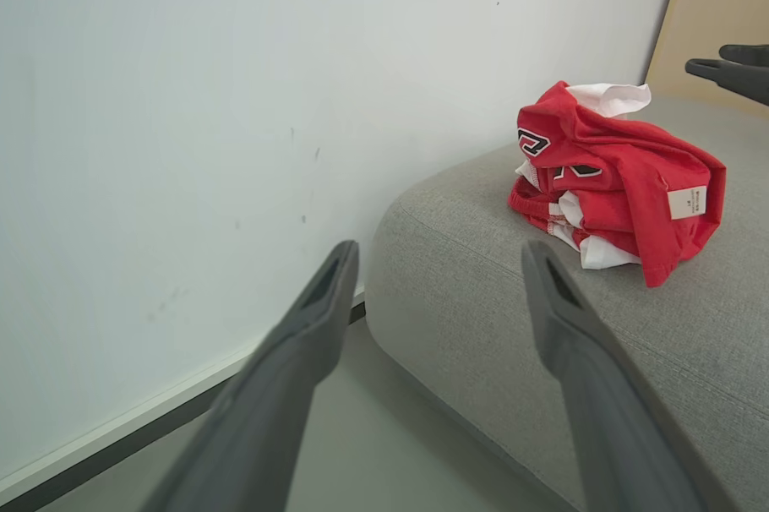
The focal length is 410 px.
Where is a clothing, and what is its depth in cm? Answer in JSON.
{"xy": [619, 189], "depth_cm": 37.8}
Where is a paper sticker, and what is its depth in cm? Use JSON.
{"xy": [690, 198], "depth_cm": 35.9}
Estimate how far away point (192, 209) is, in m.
0.463
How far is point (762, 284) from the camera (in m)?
0.401
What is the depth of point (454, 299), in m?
0.461
